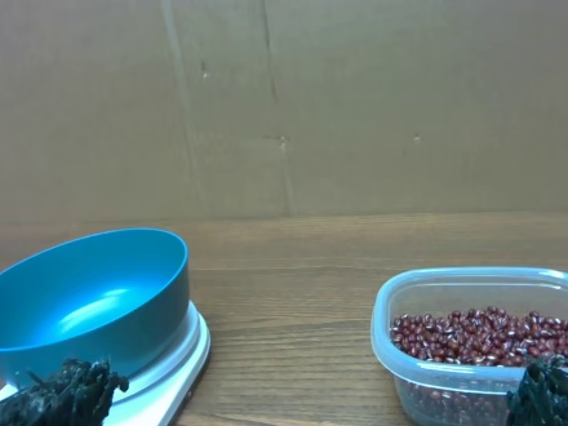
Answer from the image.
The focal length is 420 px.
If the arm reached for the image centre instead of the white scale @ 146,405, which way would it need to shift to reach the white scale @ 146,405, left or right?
left
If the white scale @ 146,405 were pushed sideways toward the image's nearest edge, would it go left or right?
left
